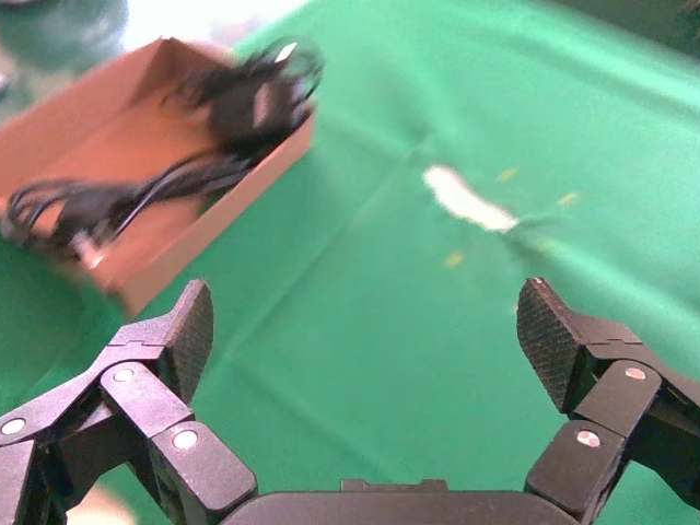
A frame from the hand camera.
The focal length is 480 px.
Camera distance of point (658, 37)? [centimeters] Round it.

Its depth is about 196 cm.

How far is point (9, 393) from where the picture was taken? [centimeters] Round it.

That's 30 cm.

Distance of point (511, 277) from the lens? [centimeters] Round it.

Estimated at 40 cm.

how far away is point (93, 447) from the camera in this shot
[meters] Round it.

Roughly 0.10 m from the viewpoint.

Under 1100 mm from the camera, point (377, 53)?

yep

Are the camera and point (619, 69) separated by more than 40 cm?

yep

